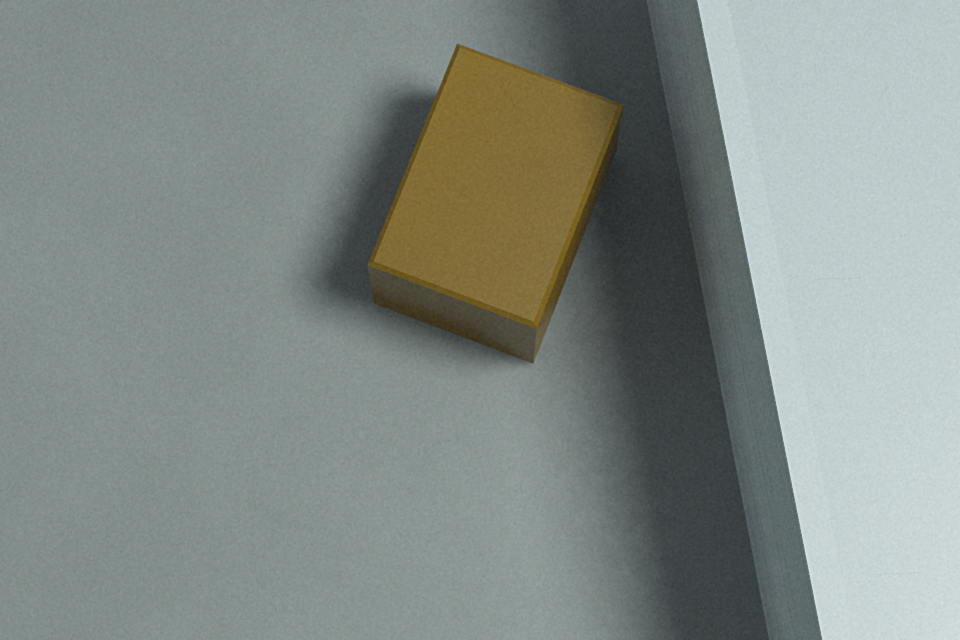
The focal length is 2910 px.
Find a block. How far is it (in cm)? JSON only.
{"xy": [494, 203], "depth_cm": 53.3}
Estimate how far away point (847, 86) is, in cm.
57.1
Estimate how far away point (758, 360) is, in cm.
49.8
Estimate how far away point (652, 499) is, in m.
0.556
